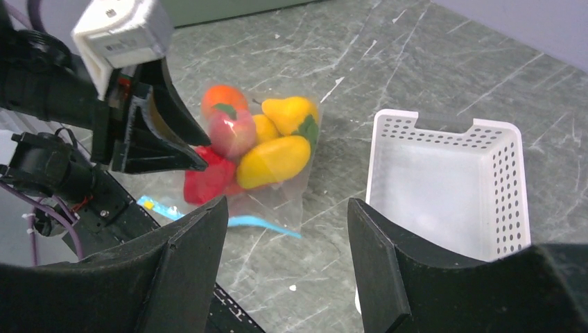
Query: Work out the camera-relative left/right, up/down and forward/back move that takes the zip-top bag at pixel (291, 191) to the spot where the food at pixel (267, 149) is. Report lengths in centimetres. Count right and down and forward as positive.
Result: (-3.3, -6.4, -5.4)
Query: Is the food wider than 4 centimeters in width?
Result: yes
